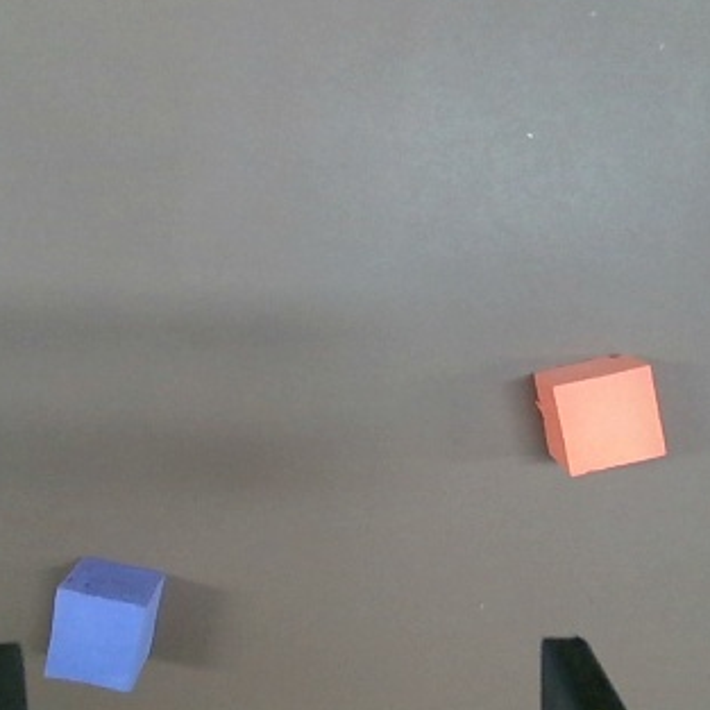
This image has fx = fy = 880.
Q: Which way should a virtual pan shift the view, right or left, so that the purple cube at (105, 620) drifts toward the edge?
a: right
b: left
A: a
Q: To approach the loose orange-red cube at (602, 416) from the side away from the purple cube at (105, 620), do I come in from the right or left, in the camera view?
a: left
b: right
A: b
Q: If only the right half of the picture were kept, would the loose orange-red cube at (602, 416) be cropped out?
a: yes
b: no
A: b
